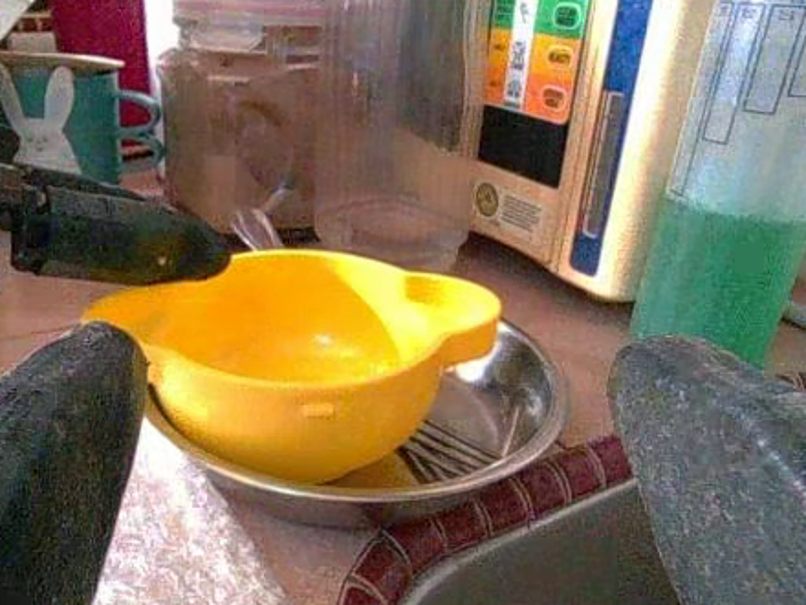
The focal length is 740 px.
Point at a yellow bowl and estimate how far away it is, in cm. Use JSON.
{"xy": [297, 363], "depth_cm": 29.7}
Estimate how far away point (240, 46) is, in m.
0.42
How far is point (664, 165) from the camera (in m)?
0.33
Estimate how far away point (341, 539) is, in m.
0.24
